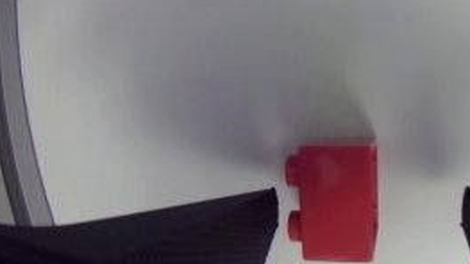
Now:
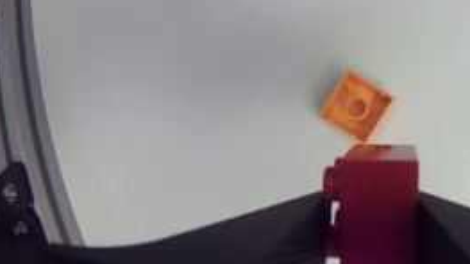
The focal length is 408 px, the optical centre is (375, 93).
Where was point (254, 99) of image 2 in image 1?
[420, 49]
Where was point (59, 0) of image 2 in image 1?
out of view
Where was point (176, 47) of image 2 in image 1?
out of view
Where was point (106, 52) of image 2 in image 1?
out of view
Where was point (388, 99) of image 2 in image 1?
out of view
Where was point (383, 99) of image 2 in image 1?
out of view
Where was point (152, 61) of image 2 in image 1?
out of view
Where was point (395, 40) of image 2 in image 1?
out of view
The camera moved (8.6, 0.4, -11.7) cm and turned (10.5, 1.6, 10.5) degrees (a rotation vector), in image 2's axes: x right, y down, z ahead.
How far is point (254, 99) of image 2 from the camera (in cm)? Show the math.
Same point in image 1: (420, 49)
Lens distortion: small
Corrected for the turn = (420, 49) rotated by (-10.5, -1.6, -10.5) degrees = (406, 117)
Shift in x = 406 − 254 = 152 px
Pixels from centre = 406 − 375 = 31 px
Depth = (focal length × move right − pixels from centre × move ahead) / shift = (408 × 8.6 − 31 × (-11.7)) / 152 = (3508.8 − (-362.7)) / 152 = 3871.5 / 152 = 25.5 cm
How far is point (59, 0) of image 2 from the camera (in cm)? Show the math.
Same point in image 1: out of view, so can't triangulate
Estimated depth ≈ 27.8 cm
